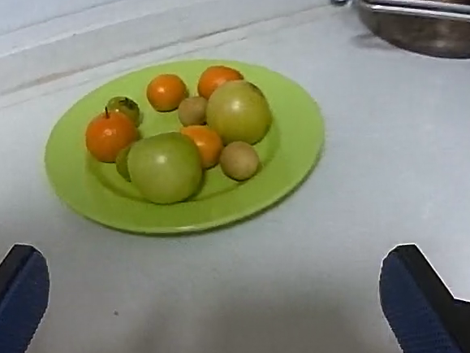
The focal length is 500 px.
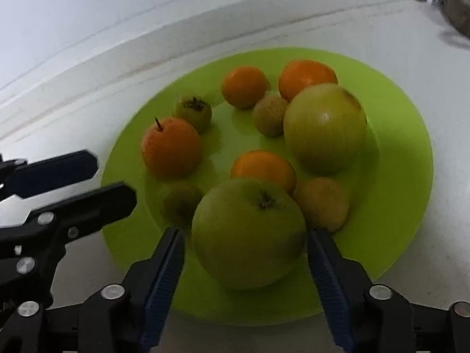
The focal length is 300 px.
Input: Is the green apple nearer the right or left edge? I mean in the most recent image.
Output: right
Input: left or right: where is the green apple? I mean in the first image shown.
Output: left
